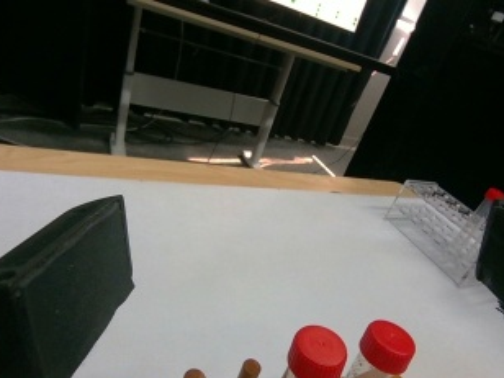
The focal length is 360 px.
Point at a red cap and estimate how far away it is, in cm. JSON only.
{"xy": [316, 357], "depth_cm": 12.6}
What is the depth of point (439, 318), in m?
0.397
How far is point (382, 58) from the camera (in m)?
2.580
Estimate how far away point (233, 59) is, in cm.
205.0
